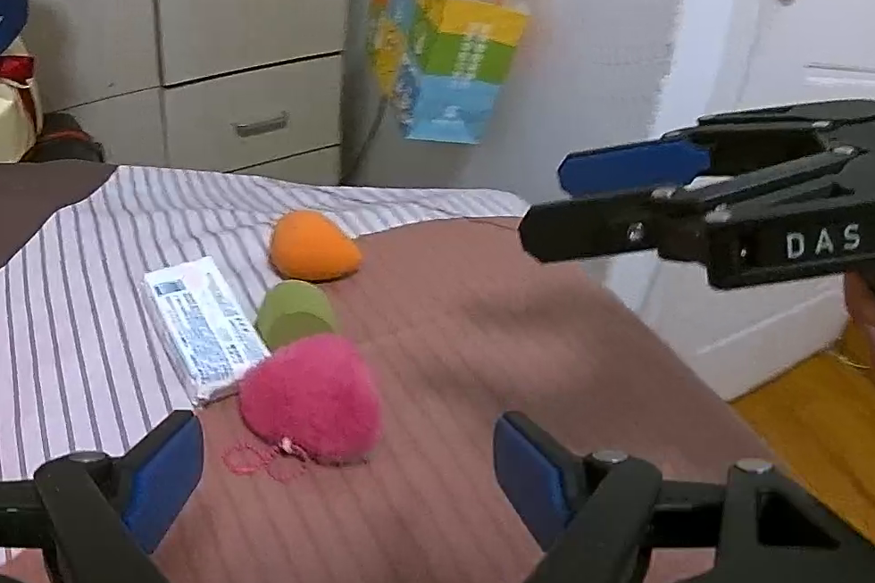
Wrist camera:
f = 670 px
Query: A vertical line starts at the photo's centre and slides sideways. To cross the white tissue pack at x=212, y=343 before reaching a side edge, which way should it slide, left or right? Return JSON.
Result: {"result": "left"}
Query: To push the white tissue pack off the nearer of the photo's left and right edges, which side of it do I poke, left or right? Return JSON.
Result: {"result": "right"}
